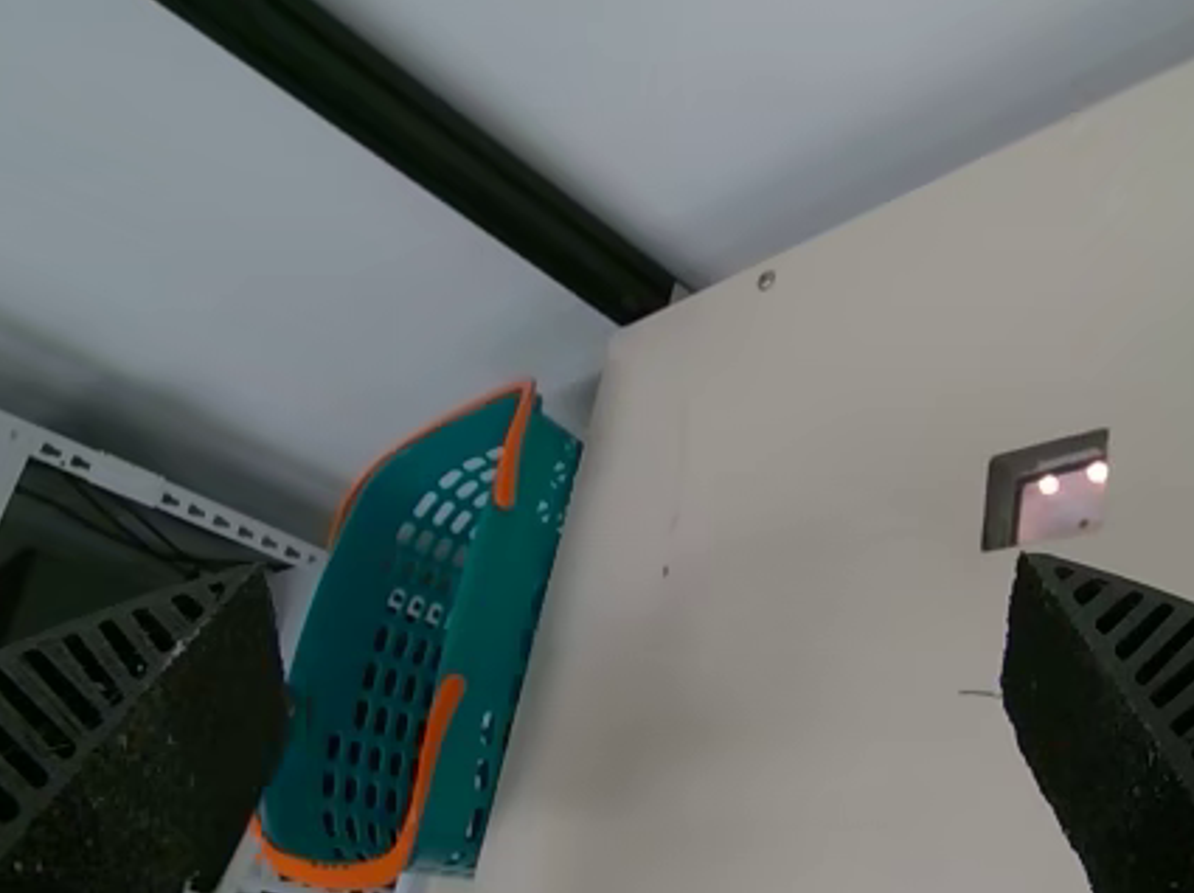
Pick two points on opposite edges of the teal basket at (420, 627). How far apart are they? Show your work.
Actual span: about 38.5 cm
Edges: (352, 892), (476, 405)
Span in pixels = sqrt((476 - 352)^2 + (892 - 405)^2) = 503 px
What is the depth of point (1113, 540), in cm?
46.7
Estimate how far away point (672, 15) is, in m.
0.627
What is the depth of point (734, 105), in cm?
67.9
